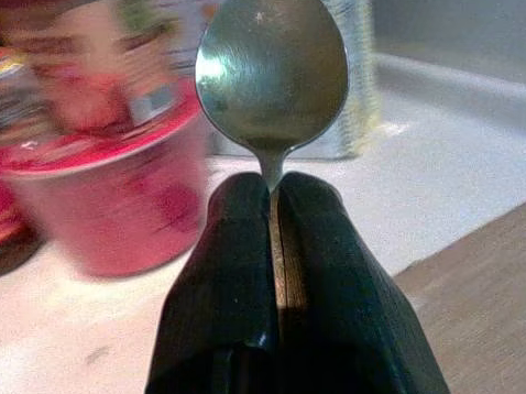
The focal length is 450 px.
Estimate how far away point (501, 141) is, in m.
0.304
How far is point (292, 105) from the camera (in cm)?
12.0
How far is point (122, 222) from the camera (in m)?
0.243
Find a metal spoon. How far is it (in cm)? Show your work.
Location: (272, 62)
Opposite edges: (214, 126), (329, 12)
Span in the image = sqrt((329 - 214)^2 + (126 - 12)^2) = 162 px
Real span ≈ 4.5 cm
Depth = focal length * real span / span in the image = 450 * 4.5 / 162 = 12.5 cm
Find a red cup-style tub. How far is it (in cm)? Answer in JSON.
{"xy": [103, 196], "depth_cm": 23.2}
